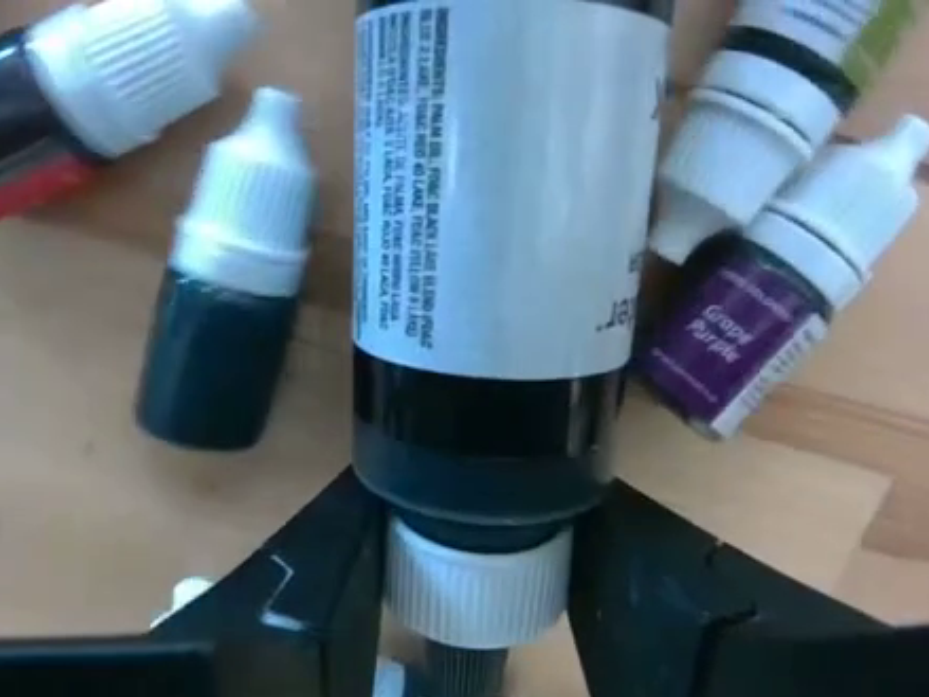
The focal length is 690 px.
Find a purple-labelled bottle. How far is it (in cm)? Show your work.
Pixel: (743, 327)
Edge pixels: (670, 408), (913, 117)
Size in the image = √((913 - 670)² + (408 - 117)²) = 379 px
True size ≈ 4.9 cm
Depth = focal length × true size / size in the image = 690 × 4.9 / 379 = 8.9 cm
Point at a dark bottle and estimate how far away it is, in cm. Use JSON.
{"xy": [5, 126], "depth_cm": 8.3}
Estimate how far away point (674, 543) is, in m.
0.075
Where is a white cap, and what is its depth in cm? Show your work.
Pixel: (762, 115)
Edge pixels: (675, 134), (775, 190)
Size in the image = √((775 - 675)² + (190 - 134)²) = 115 px
True size ≈ 1.4 cm
Depth = focal length × true size / size in the image = 690 × 1.4 / 115 = 8.4 cm
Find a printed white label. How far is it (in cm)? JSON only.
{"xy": [508, 85], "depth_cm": 6.6}
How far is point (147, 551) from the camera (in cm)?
11.9
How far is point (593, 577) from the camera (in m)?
0.084
